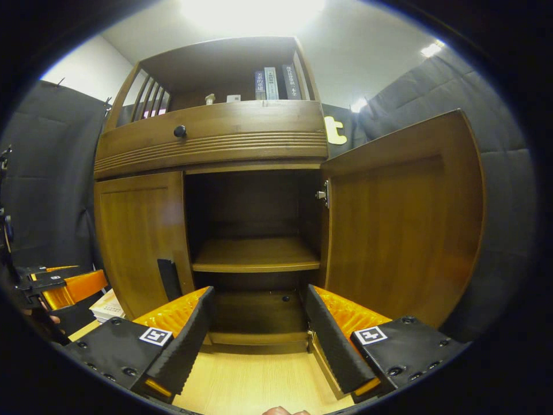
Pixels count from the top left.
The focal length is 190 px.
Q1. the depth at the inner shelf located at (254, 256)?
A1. Estimated at 419 mm.

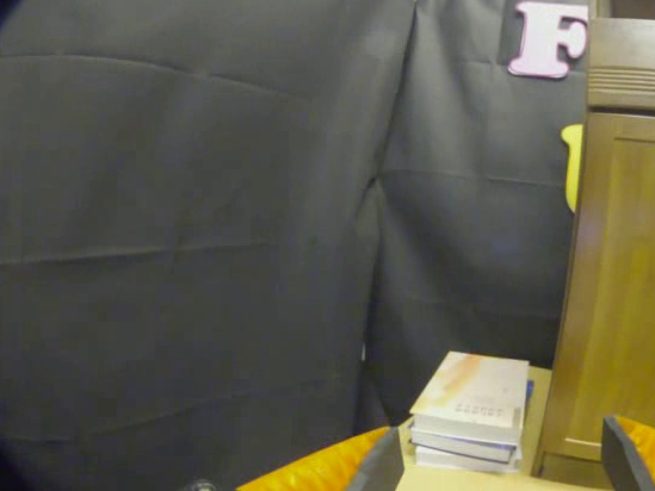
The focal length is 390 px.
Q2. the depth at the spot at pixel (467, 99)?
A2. Estimated at 992 mm.

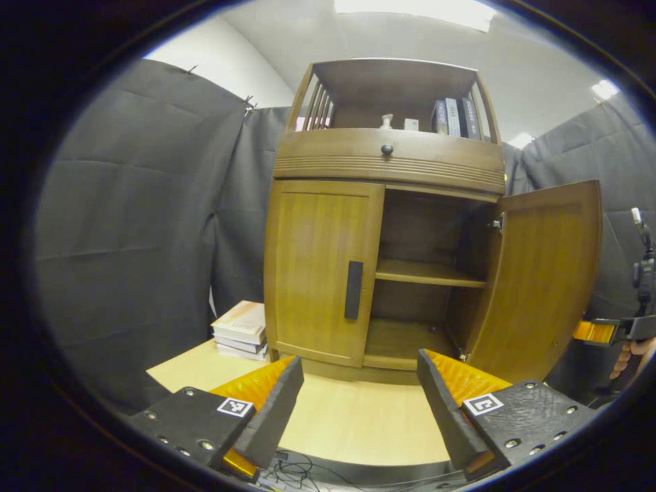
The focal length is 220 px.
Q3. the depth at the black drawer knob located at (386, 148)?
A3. Estimated at 452 mm.

